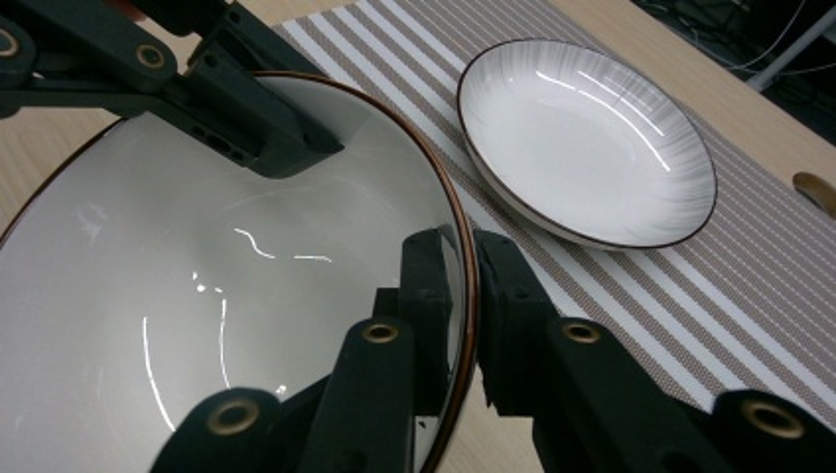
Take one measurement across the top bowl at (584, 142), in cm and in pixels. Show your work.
Real size ≈ 17.7 cm
Edges: (460, 85), (711, 210)
Size in the image = √((711 - 460)² + (210 - 85)²) = 280 px
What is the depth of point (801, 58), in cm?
156.1
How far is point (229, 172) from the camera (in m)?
0.122
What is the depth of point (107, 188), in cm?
10.6
